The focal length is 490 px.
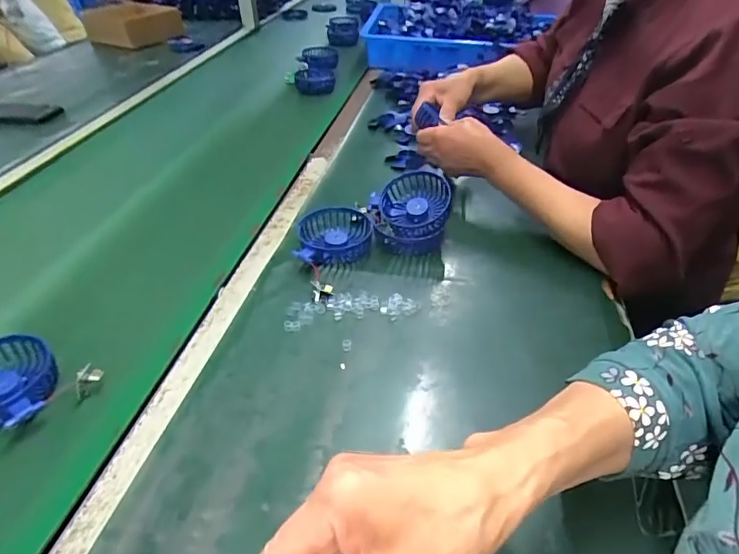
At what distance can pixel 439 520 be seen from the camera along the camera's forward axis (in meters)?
0.20

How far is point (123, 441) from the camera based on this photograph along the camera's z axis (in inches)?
16.43

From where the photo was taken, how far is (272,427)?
415 mm

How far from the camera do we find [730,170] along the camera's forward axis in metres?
0.45

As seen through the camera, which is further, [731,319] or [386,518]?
[731,319]

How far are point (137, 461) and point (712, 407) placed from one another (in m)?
0.42

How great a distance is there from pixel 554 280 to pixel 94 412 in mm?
494

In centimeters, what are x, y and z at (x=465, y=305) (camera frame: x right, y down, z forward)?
(10.8, 3.3, 54.0)

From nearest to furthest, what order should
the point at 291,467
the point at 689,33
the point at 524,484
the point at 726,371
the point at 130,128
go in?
the point at 524,484
the point at 726,371
the point at 291,467
the point at 689,33
the point at 130,128

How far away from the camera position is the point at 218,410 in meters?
0.43

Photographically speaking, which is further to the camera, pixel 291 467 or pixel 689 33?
pixel 689 33

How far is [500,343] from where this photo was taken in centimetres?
50.4

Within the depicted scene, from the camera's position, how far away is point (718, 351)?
0.29 meters

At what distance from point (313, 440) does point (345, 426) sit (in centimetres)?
2.8

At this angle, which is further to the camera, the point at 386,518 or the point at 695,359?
the point at 695,359

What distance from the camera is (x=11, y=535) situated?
1.281ft

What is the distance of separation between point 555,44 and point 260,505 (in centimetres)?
80.1

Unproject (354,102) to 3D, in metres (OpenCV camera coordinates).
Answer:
(-0.031, -0.380, 1.070)

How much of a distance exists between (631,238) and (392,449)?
0.33m

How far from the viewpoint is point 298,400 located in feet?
1.44

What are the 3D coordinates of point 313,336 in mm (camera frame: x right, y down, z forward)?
(-55, 60, 499)

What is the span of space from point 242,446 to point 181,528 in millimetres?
68

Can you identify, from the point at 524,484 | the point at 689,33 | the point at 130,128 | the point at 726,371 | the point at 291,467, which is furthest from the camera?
the point at 130,128
